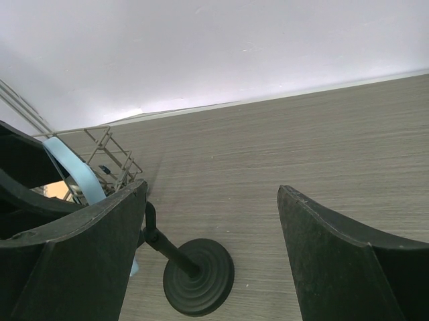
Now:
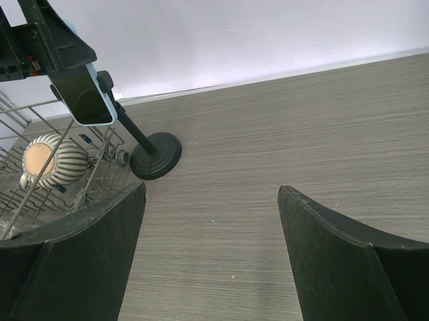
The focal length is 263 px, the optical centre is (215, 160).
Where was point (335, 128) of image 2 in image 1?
[347, 144]
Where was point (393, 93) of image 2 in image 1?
[404, 111]
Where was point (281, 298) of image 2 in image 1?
[293, 307]
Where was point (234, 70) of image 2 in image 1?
[250, 88]
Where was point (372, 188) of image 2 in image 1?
[383, 202]
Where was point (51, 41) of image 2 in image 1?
moved
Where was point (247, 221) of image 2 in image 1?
[261, 232]
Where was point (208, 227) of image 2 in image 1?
[223, 237]
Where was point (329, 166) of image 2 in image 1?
[341, 180]
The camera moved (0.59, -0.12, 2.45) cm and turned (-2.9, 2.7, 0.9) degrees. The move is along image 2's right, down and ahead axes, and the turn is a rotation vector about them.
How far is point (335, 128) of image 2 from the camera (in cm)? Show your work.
Match in image 1: (347, 144)
Lens distortion: small
Without the rotation = (347, 144) rotated by (2.9, -2.7, -0.9) degrees = (332, 129)
Parallax in x = 332 - 335 = -3 px, too small to triangulate
Depth ≈ 44.4 cm
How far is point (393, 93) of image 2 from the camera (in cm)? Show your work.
Match in image 1: (404, 111)
Lens distortion: small
Without the rotation = (404, 111) rotated by (2.9, -2.7, -0.9) degrees = (387, 96)
Parallax in x = 387 - 393 = -6 px, too small to triangulate
Depth ≈ 44.9 cm
